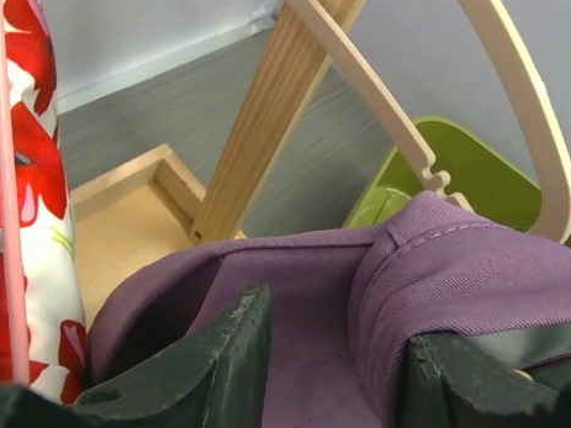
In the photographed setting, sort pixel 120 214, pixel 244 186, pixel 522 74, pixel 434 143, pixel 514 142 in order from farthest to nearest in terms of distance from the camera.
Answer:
pixel 514 142 → pixel 434 143 → pixel 120 214 → pixel 244 186 → pixel 522 74

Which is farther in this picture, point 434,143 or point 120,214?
point 434,143

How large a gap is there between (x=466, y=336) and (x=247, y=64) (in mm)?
751

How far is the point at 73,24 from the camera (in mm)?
590

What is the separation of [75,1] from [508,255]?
1.876 ft

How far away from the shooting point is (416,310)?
107 millimetres

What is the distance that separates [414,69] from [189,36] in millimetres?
341

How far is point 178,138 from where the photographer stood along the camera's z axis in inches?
27.50

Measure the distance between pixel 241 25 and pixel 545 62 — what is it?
45.7cm

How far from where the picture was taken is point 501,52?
0.764 feet

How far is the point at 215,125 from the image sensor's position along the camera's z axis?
729mm

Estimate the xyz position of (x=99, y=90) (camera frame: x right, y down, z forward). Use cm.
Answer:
(-23.2, -15.5, 68.8)

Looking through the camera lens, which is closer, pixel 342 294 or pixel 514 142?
pixel 342 294

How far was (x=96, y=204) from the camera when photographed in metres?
0.591

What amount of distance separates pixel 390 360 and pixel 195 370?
1.65 inches

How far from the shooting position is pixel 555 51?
0.656m

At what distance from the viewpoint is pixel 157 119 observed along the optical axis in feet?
2.295

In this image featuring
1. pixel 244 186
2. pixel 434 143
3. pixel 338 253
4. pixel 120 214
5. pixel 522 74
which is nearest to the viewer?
pixel 338 253

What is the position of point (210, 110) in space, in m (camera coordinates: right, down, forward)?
(-0.101, -0.142, 0.739)

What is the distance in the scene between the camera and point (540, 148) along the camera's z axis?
0.240 metres

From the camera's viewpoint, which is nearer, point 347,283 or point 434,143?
point 347,283

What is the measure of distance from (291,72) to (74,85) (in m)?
0.389

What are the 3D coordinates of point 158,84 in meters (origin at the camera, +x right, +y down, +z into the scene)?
(-0.168, -0.174, 0.727)
